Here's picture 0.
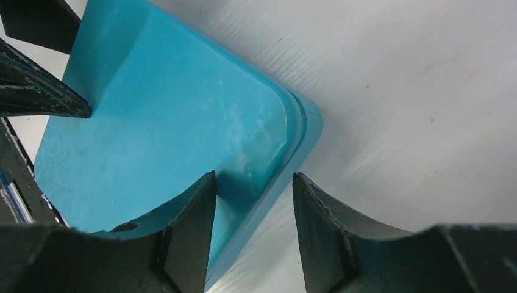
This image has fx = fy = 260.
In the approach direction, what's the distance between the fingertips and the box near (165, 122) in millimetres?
Approx. 35 millimetres.
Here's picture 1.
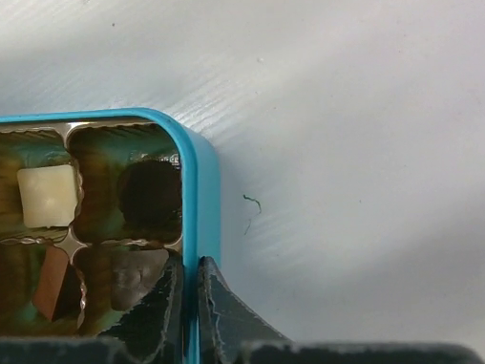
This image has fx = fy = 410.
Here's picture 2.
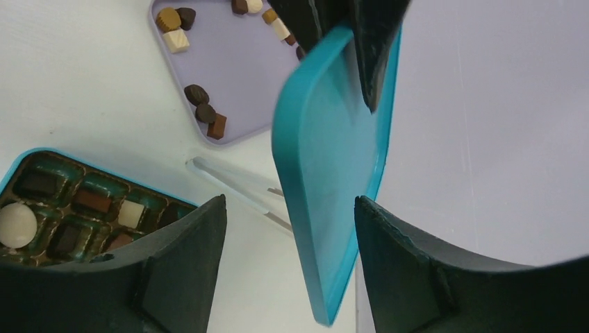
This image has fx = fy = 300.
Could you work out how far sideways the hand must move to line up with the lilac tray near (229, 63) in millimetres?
Left 100 millimetres.
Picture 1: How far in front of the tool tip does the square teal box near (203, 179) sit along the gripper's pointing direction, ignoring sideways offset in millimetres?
Approx. 23 millimetres.
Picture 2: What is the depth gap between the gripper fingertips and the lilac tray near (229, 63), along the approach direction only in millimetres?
Approx. 352 millimetres.
